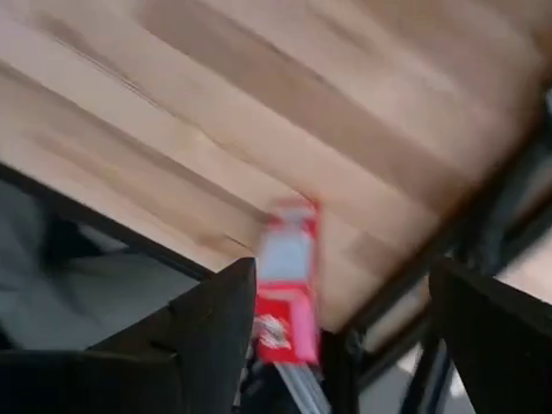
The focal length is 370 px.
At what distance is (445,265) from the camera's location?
0.307ft

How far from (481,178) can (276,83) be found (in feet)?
0.63

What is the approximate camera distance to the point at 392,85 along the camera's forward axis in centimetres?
28.4

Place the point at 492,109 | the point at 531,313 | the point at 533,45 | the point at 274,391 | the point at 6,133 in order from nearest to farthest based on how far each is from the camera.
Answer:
the point at 531,313
the point at 533,45
the point at 492,109
the point at 6,133
the point at 274,391

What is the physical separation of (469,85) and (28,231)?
31.29 inches

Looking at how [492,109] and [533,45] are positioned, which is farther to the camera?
[492,109]

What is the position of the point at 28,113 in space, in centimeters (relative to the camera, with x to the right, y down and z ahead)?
(-21.7, -8.3, 34.9)

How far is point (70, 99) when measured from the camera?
1.102ft

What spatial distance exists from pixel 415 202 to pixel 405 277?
82 millimetres

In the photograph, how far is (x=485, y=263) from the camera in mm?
303

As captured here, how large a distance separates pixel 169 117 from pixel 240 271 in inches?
10.50

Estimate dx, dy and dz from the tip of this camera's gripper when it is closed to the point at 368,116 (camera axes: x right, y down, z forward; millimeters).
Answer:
(55, -93, 192)

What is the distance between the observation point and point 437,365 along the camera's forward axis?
26.1 cm

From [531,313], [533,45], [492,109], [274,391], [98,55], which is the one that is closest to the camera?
[531,313]

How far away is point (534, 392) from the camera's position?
6.0cm

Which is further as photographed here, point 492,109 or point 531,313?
point 492,109

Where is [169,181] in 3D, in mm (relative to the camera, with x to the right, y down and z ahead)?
(-98, -24, 360)

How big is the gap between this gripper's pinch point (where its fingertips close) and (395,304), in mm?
300

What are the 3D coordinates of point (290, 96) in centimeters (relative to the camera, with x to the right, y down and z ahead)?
(1.2, -9.0, 30.2)

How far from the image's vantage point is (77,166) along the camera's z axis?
0.37 metres

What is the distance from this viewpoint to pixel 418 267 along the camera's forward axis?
13.93 inches

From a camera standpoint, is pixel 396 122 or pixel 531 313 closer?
pixel 531 313

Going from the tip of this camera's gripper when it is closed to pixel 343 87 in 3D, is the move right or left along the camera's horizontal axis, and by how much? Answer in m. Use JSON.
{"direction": "right", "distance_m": 0.032}

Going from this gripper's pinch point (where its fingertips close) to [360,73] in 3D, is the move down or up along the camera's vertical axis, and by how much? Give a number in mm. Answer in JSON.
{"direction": "up", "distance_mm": 123}

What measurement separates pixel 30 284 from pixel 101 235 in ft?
1.58

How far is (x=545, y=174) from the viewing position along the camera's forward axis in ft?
0.93

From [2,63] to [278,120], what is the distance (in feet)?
0.77
